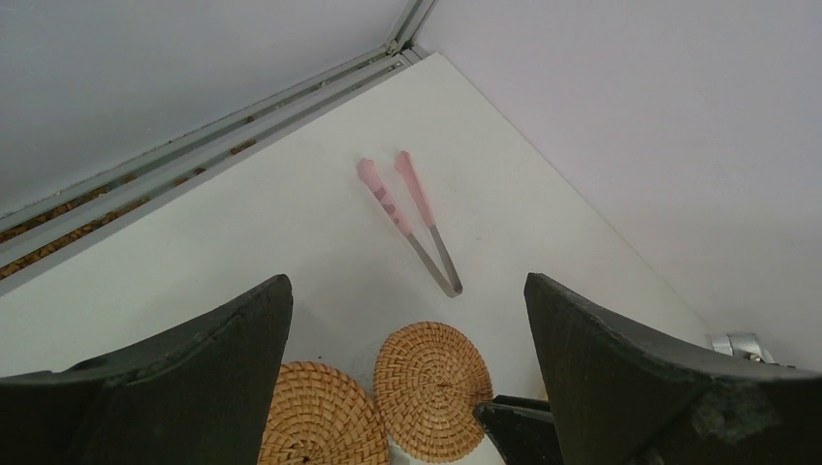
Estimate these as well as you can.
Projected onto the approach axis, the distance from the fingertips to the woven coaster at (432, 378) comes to 0.03 m.
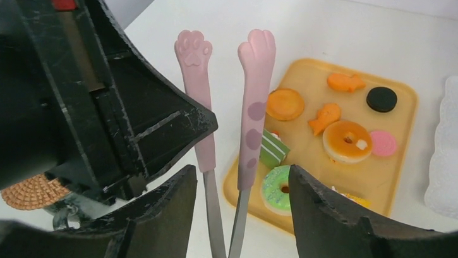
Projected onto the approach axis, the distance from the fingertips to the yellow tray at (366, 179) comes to 0.12 m.
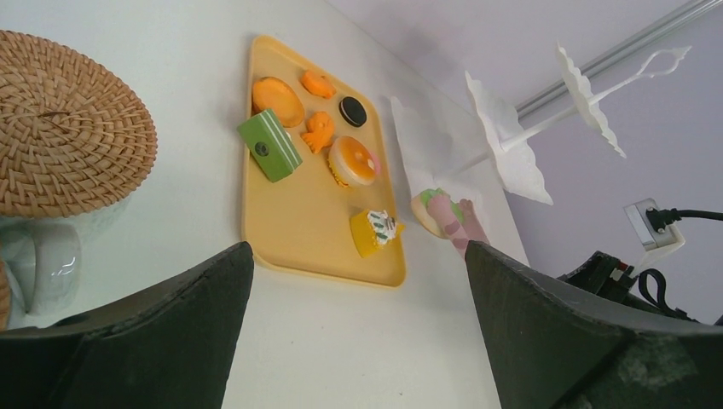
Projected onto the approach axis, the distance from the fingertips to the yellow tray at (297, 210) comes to 0.16 m.
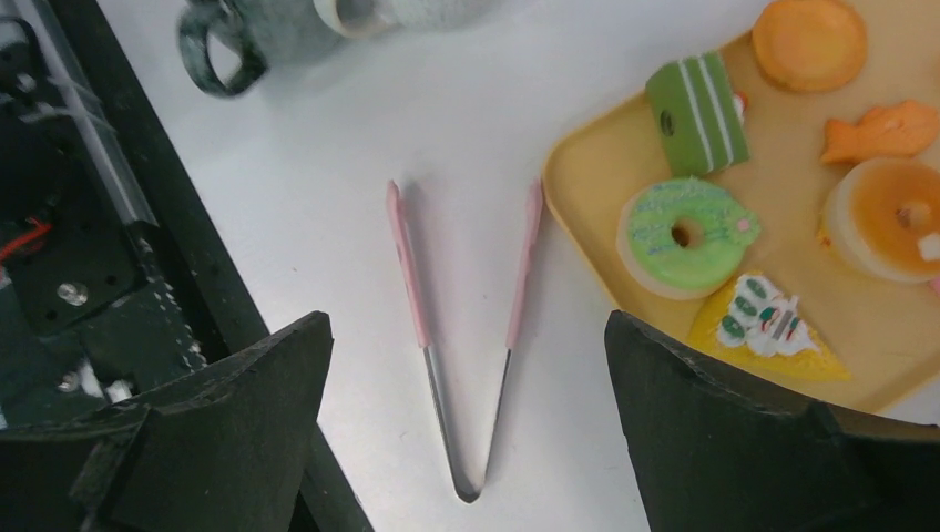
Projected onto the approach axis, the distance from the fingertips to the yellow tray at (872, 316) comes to 0.07 m.
